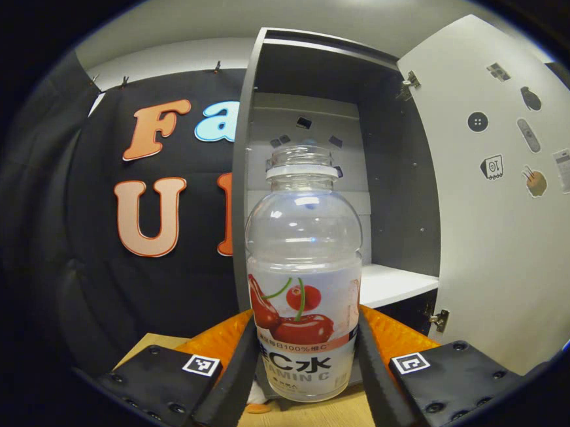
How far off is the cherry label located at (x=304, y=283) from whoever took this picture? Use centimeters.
Close to 8.3 cm.
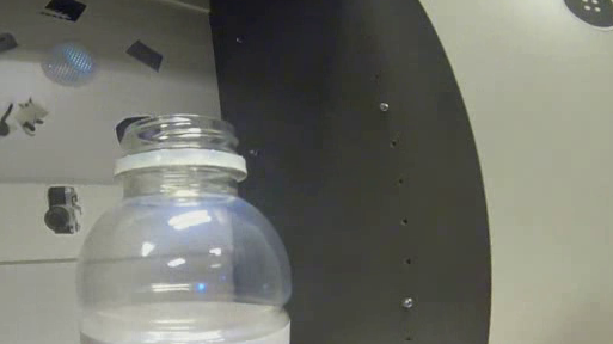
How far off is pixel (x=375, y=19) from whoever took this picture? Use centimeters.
Close to 29.4 cm.
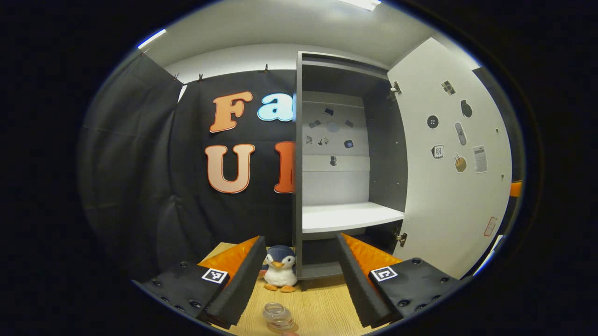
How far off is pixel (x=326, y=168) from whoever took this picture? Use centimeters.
Close to 62.9 cm.
